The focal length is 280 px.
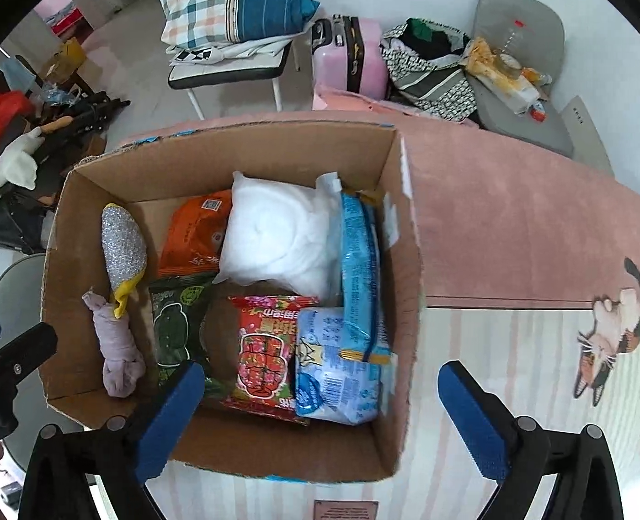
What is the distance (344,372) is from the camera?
0.687ft

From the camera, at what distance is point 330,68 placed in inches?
28.00

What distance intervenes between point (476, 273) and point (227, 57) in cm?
92.0

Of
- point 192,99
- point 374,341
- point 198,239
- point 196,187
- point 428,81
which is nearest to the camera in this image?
point 374,341

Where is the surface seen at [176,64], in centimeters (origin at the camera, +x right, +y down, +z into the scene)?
(-51.9, -73.2, 74.8)

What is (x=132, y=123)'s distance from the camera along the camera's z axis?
1.239 metres

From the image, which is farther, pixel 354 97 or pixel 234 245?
pixel 354 97

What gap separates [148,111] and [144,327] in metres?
1.574

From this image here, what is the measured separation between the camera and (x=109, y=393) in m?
0.205

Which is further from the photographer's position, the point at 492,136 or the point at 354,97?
the point at 354,97

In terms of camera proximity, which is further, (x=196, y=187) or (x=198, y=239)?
(x=196, y=187)

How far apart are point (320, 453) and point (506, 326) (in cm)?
23.9

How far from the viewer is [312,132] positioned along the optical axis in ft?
0.679

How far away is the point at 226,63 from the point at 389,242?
89.5 cm

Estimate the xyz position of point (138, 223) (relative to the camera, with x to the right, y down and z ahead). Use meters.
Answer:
(-0.225, -0.049, 0.297)

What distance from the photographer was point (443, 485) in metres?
0.224

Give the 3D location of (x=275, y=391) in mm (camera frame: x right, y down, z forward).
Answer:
(-37, 110, 217)

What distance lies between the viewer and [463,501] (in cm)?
21.5

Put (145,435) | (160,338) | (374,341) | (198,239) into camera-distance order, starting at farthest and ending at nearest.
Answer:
(198,239)
(160,338)
(374,341)
(145,435)

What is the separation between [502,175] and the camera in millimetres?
300

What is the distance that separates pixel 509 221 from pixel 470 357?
0.561 ft

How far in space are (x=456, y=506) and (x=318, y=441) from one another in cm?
22.9

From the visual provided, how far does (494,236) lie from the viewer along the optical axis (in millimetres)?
283
